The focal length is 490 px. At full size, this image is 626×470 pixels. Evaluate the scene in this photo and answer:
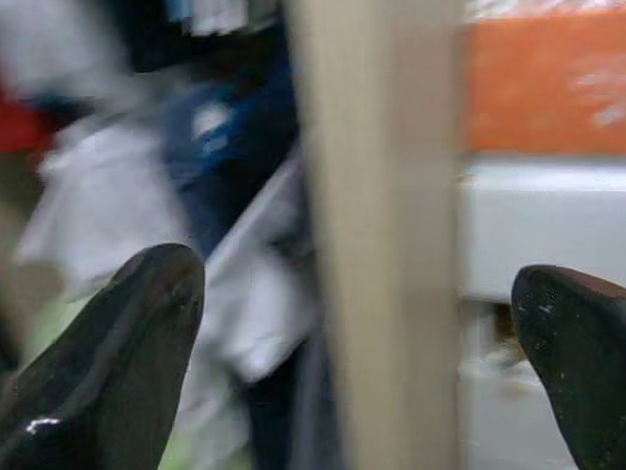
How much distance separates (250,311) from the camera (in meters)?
0.480

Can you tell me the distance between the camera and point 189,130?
51.6 cm

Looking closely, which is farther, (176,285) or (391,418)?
(391,418)

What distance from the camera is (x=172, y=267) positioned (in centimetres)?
8.8

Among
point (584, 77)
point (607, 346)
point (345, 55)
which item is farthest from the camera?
point (584, 77)

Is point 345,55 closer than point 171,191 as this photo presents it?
Yes

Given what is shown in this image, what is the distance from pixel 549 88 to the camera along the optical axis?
0.462 metres

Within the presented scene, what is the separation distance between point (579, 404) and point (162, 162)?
1.650 ft

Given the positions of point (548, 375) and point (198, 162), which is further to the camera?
point (198, 162)

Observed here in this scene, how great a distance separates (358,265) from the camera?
30.6 centimetres

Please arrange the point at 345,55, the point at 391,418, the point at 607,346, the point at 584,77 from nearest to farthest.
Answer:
the point at 607,346 → the point at 345,55 → the point at 391,418 → the point at 584,77

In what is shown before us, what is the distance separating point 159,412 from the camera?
0.078m

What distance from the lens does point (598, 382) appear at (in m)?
0.071

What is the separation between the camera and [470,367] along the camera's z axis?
600mm

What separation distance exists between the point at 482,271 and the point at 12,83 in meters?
0.551

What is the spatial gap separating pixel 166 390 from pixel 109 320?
0.019 m

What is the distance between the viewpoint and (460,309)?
1.896ft

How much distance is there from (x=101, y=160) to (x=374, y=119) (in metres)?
0.373

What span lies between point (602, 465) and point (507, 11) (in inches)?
18.90

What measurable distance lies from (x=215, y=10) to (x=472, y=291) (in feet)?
1.281

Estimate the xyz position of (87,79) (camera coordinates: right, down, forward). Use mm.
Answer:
(-232, -160, 516)

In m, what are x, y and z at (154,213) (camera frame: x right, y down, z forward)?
(-0.170, -0.023, 0.535)

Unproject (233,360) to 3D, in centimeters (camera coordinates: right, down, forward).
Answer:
(-8.1, 12.8, 50.2)
